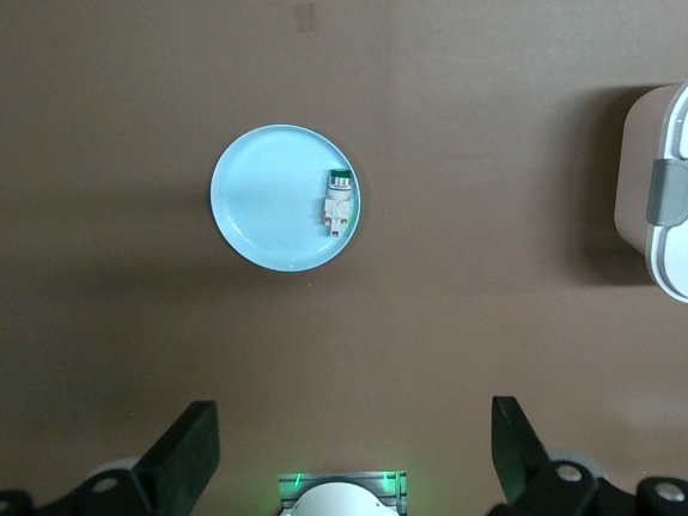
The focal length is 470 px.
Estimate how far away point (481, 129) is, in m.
0.569
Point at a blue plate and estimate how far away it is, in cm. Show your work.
Position in the image: (269, 175)
Edges: (211, 198), (359, 198)
Size in pixels = 359 - 211 = 148 px
Actual size ≈ 18.5 cm
Depth = focal length * actual size / size in pixels = 470 * 18.5 / 148 = 58.8 cm
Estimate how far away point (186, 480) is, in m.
0.126
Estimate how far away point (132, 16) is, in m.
0.528
